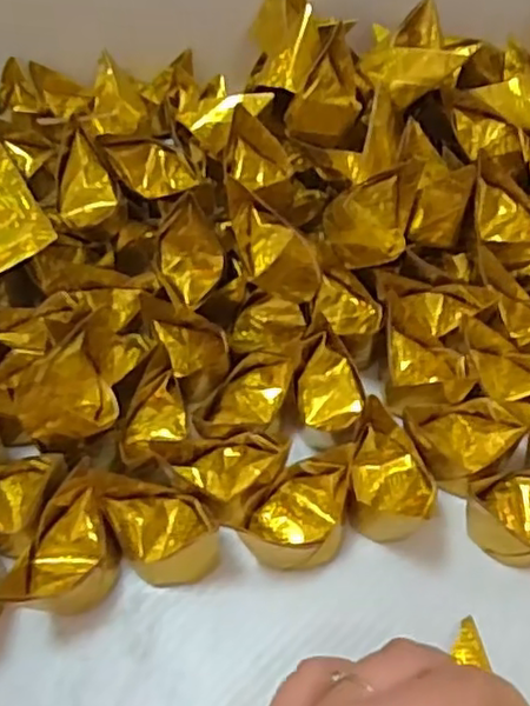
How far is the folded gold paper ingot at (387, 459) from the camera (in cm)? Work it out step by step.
Edge pixels: (377, 396), (372, 540)
Real span ≈ 6.1 cm
Apparent span = √((377 - 372)² + (540 - 396)²) = 144 px
Focal length ≈ 750 px
Depth = focal length · real span / apparent span = 750 · 6.1 / 144 = 31.8 cm
